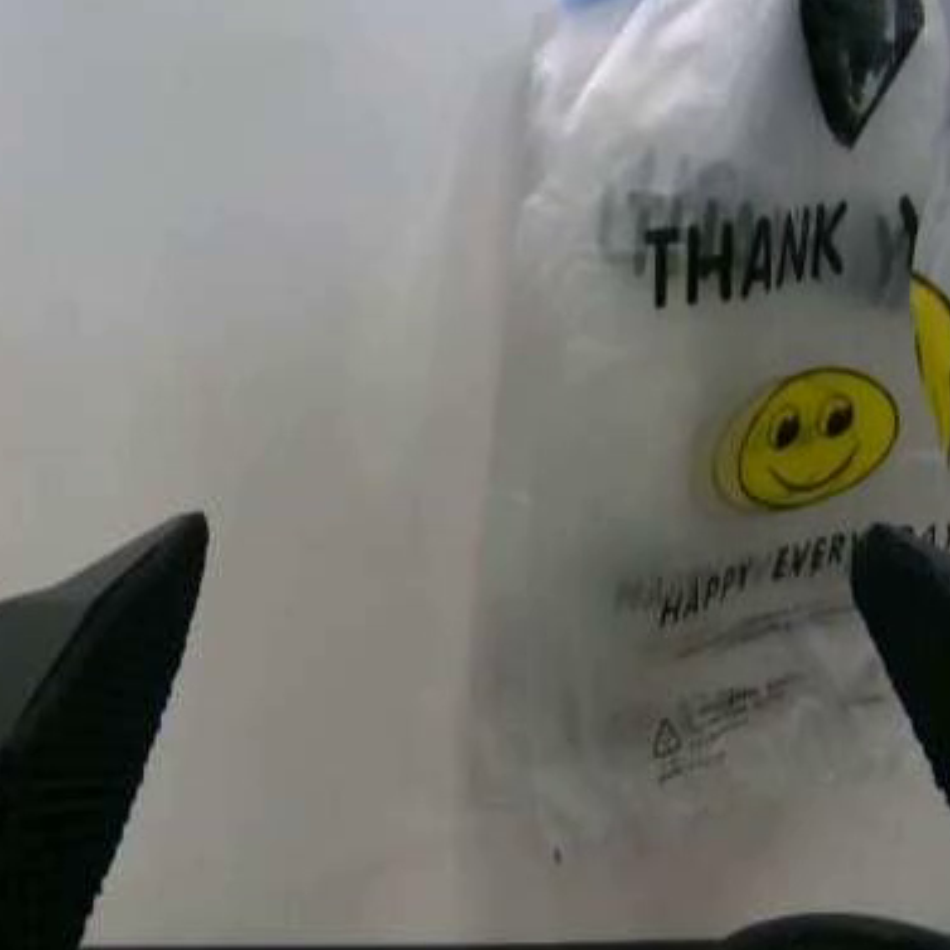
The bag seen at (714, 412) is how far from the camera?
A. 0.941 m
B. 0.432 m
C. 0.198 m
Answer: B
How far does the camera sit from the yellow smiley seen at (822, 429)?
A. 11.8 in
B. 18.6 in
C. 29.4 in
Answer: B
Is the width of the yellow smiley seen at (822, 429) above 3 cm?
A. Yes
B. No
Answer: A
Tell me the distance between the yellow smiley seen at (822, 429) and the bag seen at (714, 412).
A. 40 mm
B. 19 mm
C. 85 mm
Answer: C
